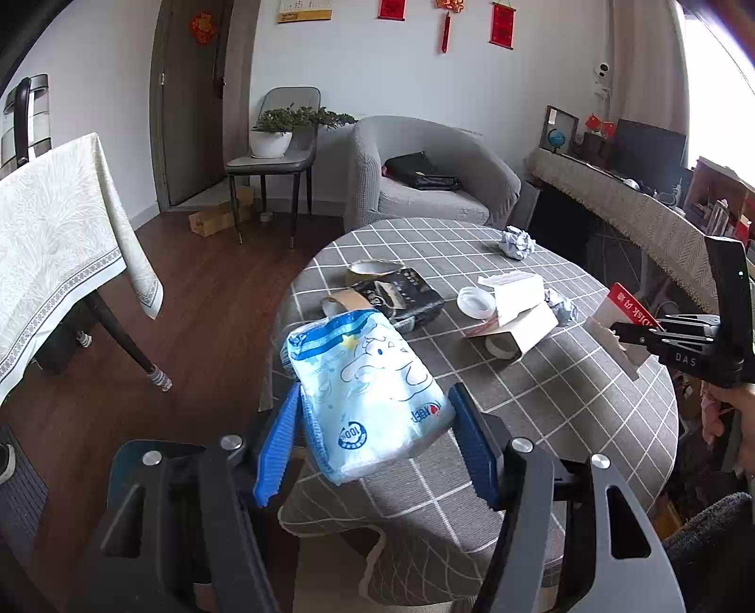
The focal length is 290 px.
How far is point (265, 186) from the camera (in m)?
1.56
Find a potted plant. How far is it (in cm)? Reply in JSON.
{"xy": [272, 152], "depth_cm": 120.9}
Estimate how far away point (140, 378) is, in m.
0.69
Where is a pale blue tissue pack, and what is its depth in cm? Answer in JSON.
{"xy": [368, 377], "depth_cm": 11.1}
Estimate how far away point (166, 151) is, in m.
1.55
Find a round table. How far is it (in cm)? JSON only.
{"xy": [566, 401], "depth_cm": 19.7}
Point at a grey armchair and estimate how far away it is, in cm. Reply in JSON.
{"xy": [431, 204], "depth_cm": 106.7}
